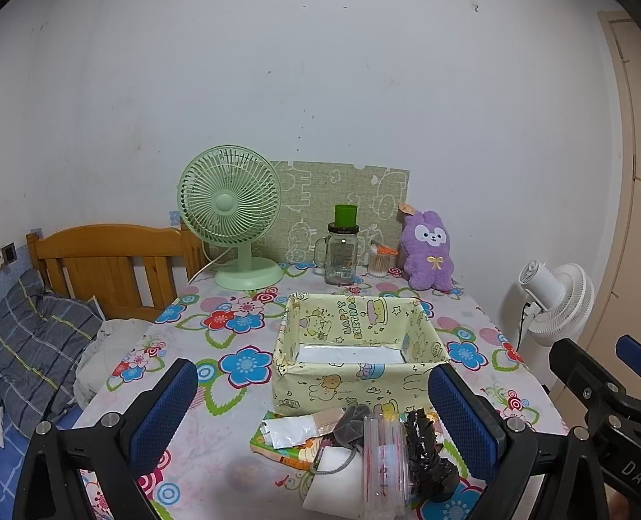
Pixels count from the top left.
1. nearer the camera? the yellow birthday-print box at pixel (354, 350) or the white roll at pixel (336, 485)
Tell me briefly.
The nearer one is the white roll.
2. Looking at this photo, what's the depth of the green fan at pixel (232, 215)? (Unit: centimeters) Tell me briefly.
I'd estimate 52.7 cm.
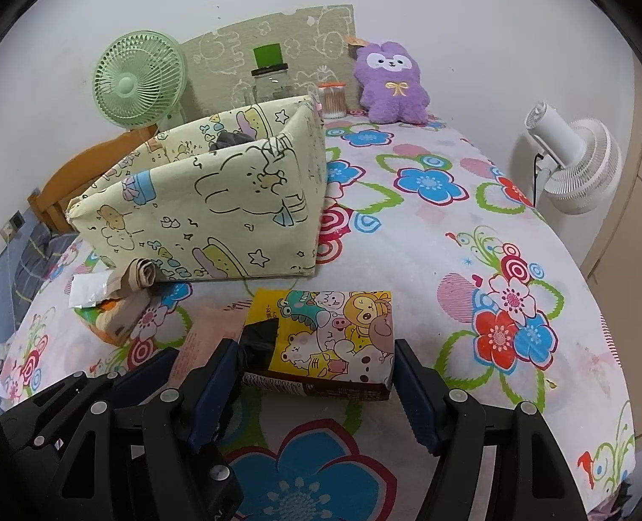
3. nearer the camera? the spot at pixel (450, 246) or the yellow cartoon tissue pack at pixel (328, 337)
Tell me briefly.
The nearer one is the yellow cartoon tissue pack at pixel (328, 337).
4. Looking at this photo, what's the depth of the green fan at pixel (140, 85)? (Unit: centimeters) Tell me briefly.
I'd estimate 30.8 cm.
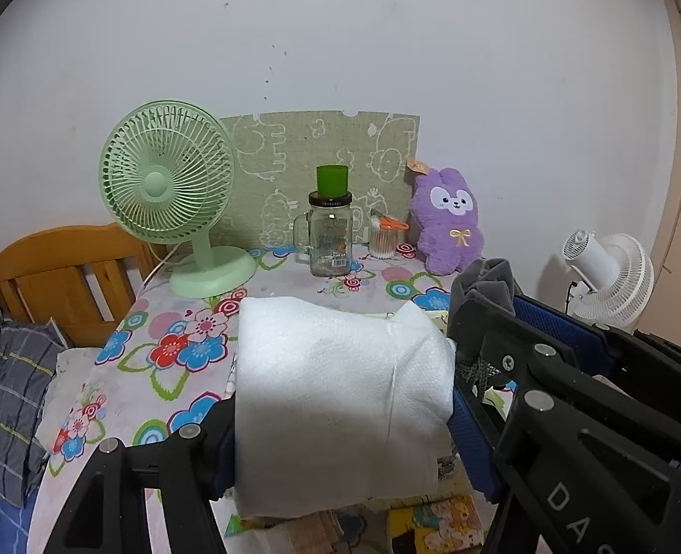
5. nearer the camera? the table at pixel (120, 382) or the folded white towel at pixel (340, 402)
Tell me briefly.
The nearer one is the folded white towel.
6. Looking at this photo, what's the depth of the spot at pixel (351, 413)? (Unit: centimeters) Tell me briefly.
I'd estimate 8.8 cm.
